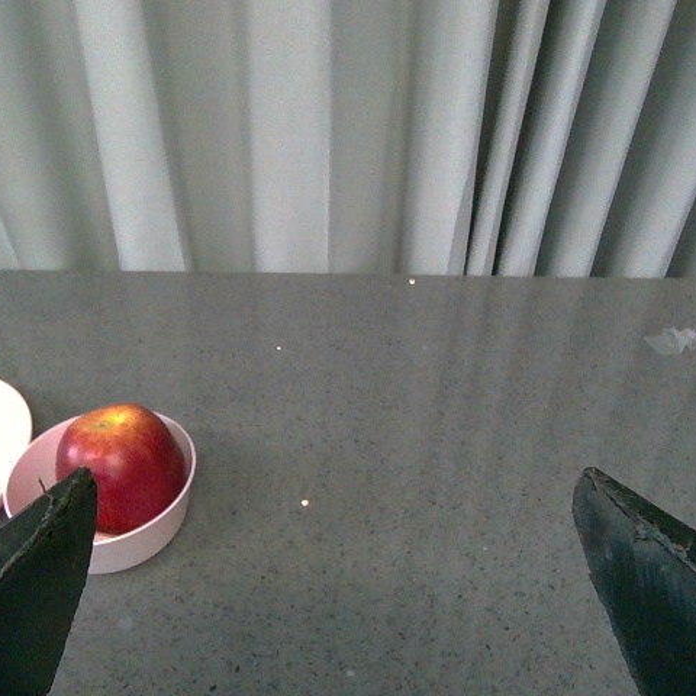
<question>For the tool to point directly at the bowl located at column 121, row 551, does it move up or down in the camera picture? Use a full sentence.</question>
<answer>In the wrist camera image, pointing straight at the bowl requires the gripper to move down.</answer>
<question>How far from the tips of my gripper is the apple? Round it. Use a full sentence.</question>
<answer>From the end effector fingertips to the apple it is 26 cm.</answer>
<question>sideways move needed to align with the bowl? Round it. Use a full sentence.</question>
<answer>The lateral shift required before the jaws line up with the bowl is 11 cm left.</answer>
